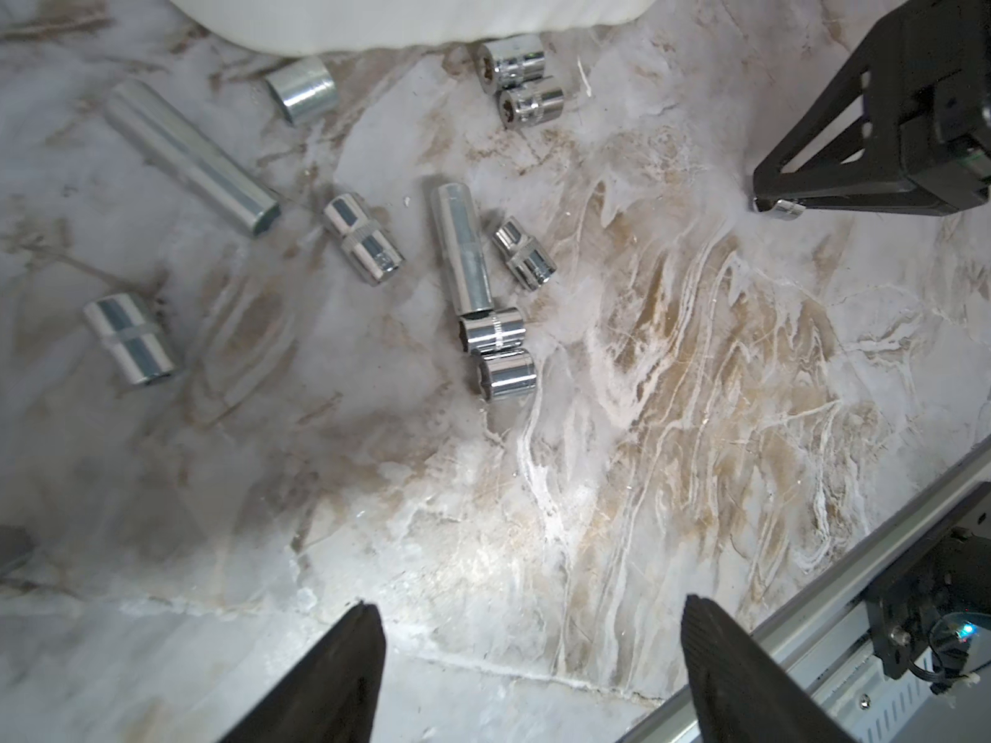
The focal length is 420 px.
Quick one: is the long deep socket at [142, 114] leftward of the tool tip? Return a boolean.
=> True
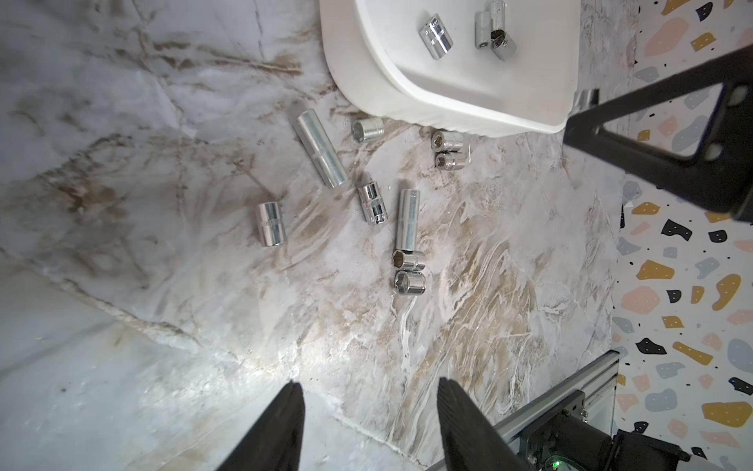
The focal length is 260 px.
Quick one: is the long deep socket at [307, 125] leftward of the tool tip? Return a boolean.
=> True
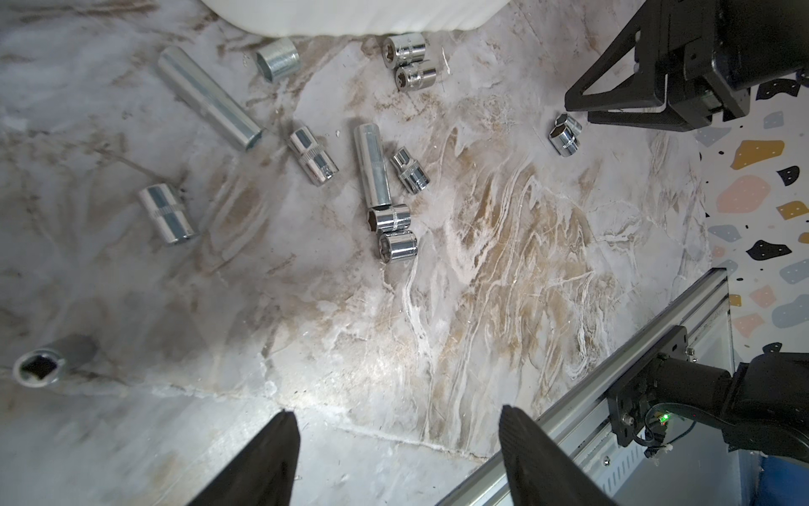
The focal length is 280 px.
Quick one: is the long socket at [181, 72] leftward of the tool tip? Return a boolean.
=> True
